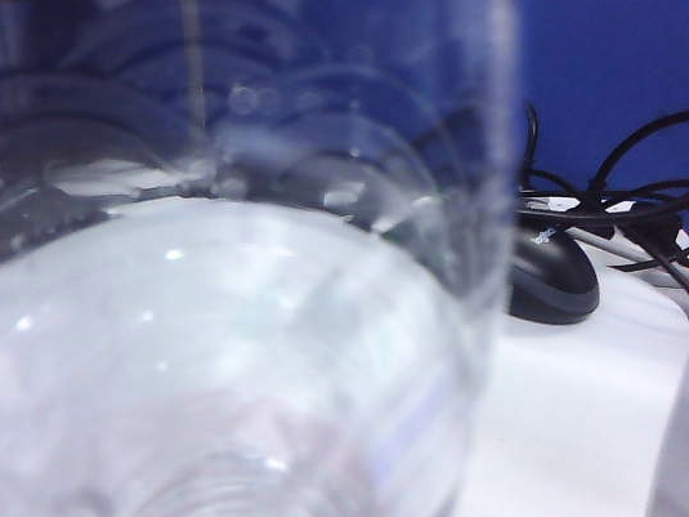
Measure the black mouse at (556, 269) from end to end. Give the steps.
Real span ≈ 4.6 cm
Edge pixels: (550, 322), (561, 230)
Apparent span = √((561 − 550)² + (322 − 230)²) = 93 px
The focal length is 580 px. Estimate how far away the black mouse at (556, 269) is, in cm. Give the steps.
Distance from the camera = focal length × real span / apparent span = 580 × 4.6 / 93 = 28.7 cm
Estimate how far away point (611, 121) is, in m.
0.439
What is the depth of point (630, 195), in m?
0.362
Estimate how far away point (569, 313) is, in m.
0.264
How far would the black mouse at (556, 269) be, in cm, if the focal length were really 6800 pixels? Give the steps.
Distance from the camera = focal length × real span / apparent span = 6800 × 4.6 / 93 = 336.3 cm
